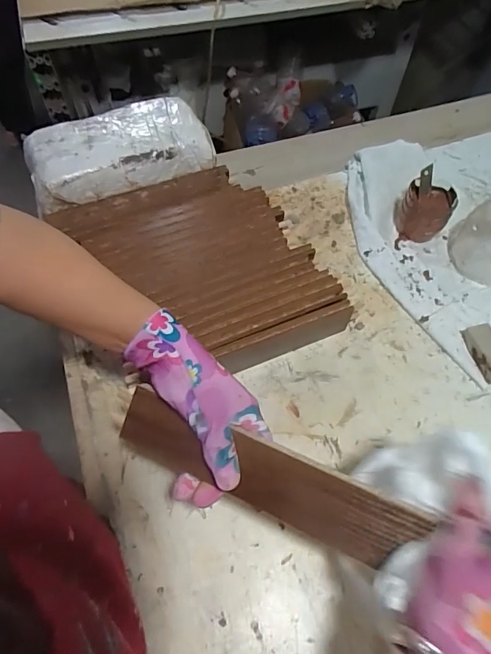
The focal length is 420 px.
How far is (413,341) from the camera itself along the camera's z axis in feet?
1.766

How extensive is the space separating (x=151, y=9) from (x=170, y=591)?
48.94 inches

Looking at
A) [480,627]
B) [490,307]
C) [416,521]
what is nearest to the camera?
[480,627]

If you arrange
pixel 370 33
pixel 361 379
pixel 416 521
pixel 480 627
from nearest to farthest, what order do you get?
1. pixel 480 627
2. pixel 416 521
3. pixel 361 379
4. pixel 370 33

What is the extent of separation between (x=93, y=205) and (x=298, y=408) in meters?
0.384

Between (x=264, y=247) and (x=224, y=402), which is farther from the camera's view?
(x=264, y=247)

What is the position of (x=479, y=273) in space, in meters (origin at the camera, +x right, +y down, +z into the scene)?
(0.324, -0.075, 0.583)

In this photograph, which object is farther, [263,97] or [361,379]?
[263,97]

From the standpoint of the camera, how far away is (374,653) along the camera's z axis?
0.364m

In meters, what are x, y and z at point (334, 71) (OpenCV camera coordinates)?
(0.341, -0.974, 1.602)

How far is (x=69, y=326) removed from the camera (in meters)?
0.351

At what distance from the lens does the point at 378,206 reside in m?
0.647

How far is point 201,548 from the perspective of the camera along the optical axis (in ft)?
1.337

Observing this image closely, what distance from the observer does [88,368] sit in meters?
0.502

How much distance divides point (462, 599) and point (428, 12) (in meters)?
1.784

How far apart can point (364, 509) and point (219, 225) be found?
39.0cm

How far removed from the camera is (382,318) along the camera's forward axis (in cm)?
55.2

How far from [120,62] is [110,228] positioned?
1.219 m

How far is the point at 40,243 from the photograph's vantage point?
0.340 m

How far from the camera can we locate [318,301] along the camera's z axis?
1.644 ft

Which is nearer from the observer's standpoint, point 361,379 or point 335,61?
point 361,379

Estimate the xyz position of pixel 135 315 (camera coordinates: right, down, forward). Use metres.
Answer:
(-0.090, -0.009, 0.344)

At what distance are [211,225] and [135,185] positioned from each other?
0.125 m
